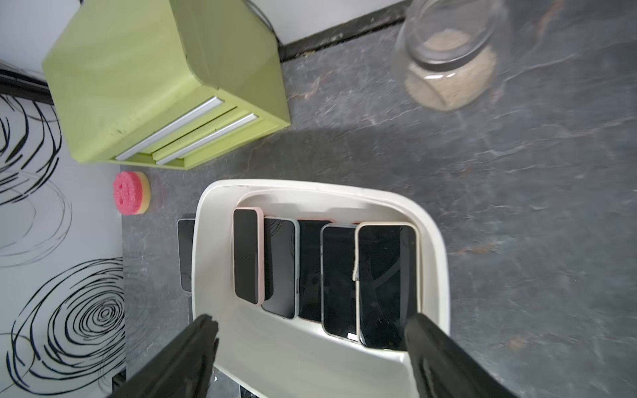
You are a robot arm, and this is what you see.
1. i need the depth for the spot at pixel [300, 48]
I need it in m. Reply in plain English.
Relative to the camera, the spot at pixel [300, 48] sits at a depth of 0.374 meters.
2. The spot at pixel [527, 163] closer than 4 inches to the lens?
No.
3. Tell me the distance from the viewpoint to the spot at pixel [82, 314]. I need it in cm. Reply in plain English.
The depth of the spot at pixel [82, 314] is 60.3 centimeters.
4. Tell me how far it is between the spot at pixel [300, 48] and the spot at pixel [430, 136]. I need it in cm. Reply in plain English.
From the spot at pixel [300, 48] to the spot at pixel [430, 136] it is 25.2 centimeters.
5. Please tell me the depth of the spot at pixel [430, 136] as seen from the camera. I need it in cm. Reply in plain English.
The estimated depth of the spot at pixel [430, 136] from the camera is 28.0 centimeters.
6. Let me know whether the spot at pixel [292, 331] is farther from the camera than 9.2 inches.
Yes.
